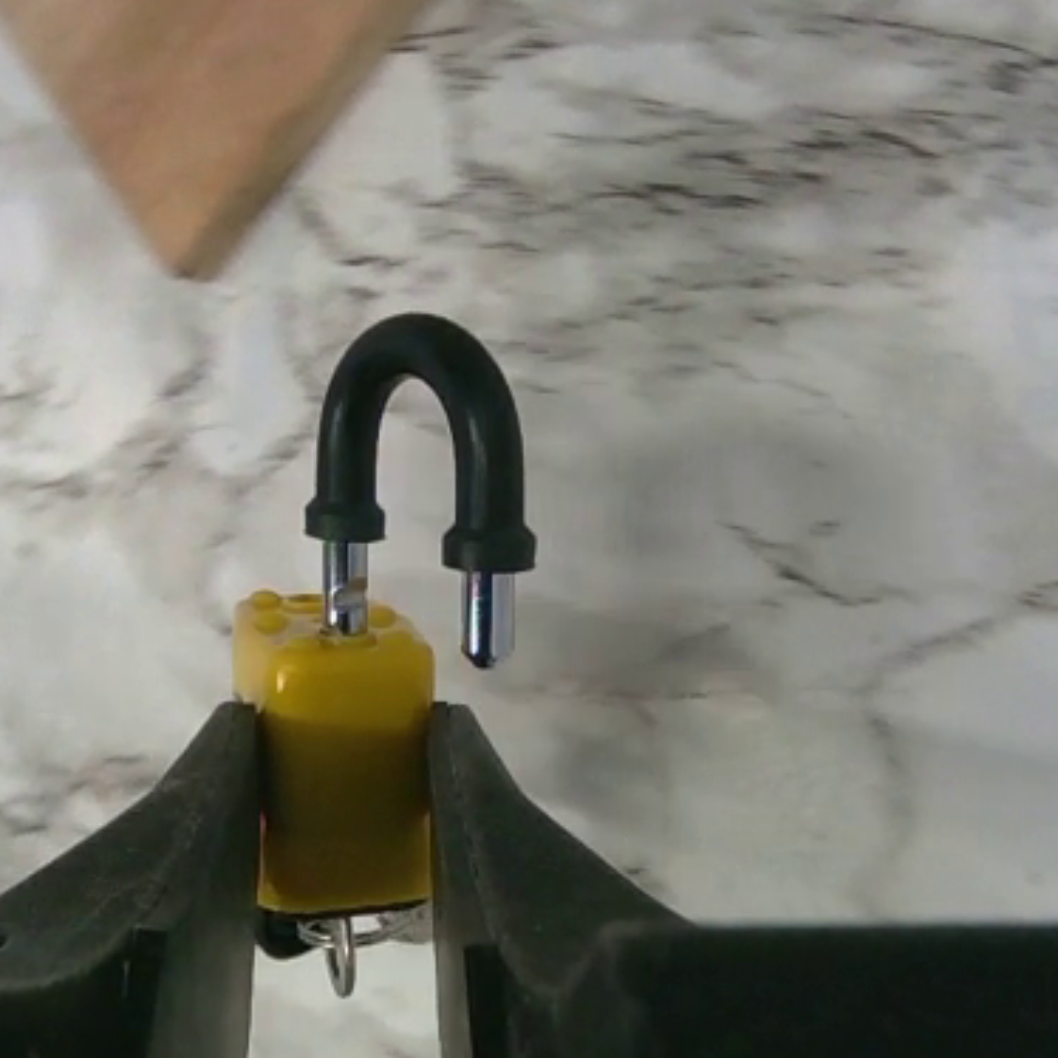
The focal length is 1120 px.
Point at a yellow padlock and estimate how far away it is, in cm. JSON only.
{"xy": [343, 702], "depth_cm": 14.0}
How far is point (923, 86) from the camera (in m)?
0.169
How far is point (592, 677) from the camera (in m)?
0.215
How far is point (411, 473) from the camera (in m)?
0.230
